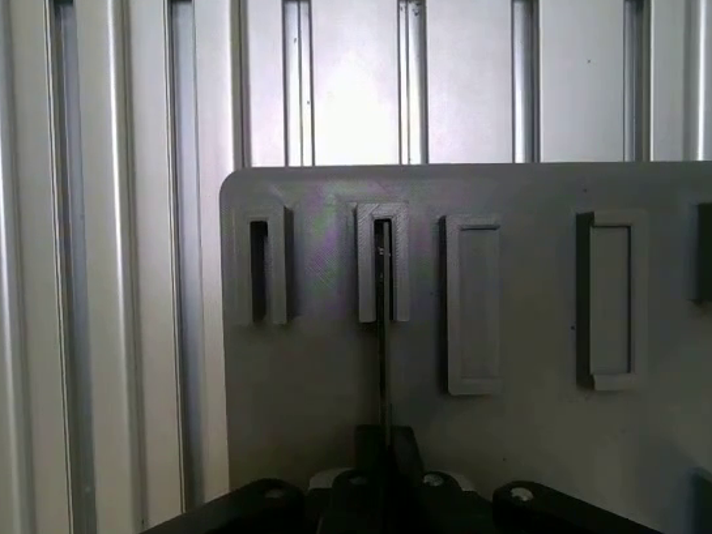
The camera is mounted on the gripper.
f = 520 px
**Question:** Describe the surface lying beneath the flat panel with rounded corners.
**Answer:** a grooved silver metal surface

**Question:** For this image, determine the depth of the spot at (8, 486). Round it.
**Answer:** 0.17 m

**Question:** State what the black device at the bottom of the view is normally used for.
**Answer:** It is used for grasping and holding objects.

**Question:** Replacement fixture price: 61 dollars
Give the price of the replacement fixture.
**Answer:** 61 dollars

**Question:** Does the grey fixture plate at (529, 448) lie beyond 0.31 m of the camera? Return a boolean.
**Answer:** false

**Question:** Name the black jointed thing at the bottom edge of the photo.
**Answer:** a robot gripper

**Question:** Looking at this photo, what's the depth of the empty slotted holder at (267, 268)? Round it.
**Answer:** 0.16 m

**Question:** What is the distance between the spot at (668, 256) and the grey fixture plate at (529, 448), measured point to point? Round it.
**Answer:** 0.08 m

